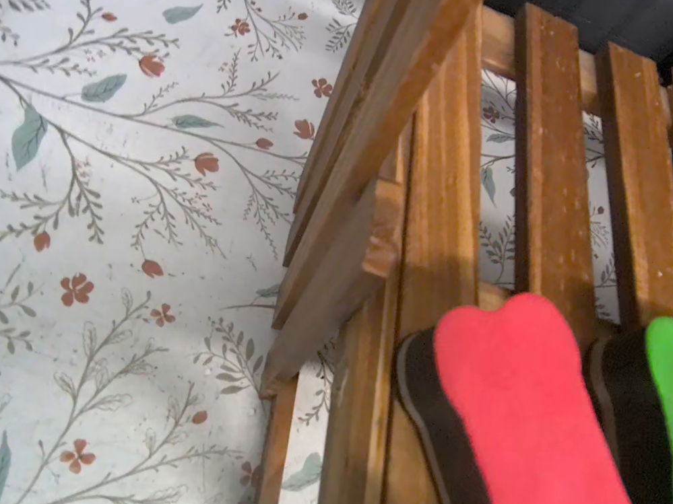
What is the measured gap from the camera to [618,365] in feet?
0.387

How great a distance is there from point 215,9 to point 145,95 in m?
0.091

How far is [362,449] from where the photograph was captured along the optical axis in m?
0.097

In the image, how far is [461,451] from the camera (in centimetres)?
9.1

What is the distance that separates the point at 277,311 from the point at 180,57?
180 millimetres

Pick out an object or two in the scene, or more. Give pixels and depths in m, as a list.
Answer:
- red end eraser (553,479): 0.090 m

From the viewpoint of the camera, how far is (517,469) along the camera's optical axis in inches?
3.51

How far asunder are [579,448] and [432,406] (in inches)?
1.24

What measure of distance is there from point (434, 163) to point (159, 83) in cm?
22.9

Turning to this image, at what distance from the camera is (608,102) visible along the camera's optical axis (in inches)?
7.37

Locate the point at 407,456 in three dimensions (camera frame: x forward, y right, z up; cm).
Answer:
(9.9, 1.6, -4.3)

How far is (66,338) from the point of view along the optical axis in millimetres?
220

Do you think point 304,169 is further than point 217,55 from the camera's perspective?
No

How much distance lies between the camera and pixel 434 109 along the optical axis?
0.148m

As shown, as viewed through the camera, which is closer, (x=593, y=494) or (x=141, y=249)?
(x=593, y=494)

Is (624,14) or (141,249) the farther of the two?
(624,14)

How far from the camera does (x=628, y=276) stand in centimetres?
15.2

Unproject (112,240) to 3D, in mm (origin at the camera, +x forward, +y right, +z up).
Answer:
(248, -125, 5)
